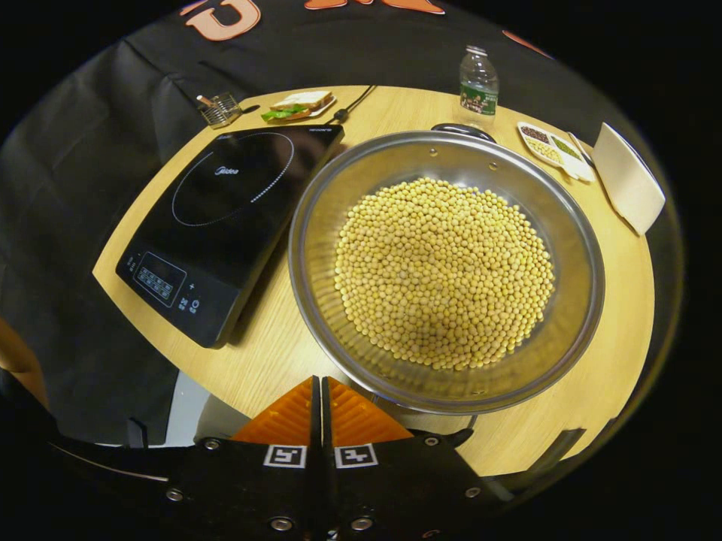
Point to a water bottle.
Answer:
(478, 83)

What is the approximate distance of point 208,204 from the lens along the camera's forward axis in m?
0.190

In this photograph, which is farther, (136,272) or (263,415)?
(136,272)

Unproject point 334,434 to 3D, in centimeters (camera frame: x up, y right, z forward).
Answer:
(-8.0, -0.7, 7.2)

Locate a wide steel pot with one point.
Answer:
[316,225]

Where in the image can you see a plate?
[323, 108]

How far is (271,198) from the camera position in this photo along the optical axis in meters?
0.189

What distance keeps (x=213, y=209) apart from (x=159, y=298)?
118 millimetres

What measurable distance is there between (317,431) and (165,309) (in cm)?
18.3

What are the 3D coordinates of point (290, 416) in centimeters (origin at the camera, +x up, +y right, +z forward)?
(-7.9, -3.0, 8.3)

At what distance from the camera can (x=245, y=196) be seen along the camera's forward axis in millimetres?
191

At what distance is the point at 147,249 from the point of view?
0.171 m

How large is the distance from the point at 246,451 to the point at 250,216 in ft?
0.650

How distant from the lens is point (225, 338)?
15.1cm

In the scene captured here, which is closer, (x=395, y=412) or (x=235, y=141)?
(x=395, y=412)

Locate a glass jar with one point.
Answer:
[219,109]

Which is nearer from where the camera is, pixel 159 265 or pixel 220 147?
pixel 159 265

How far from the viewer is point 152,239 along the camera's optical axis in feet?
0.577

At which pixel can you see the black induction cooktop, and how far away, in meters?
[210,218], 0.183 meters

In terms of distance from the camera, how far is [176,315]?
0.147 meters

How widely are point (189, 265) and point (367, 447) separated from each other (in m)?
0.211

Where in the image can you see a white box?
(629, 188)

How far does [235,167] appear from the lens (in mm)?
208
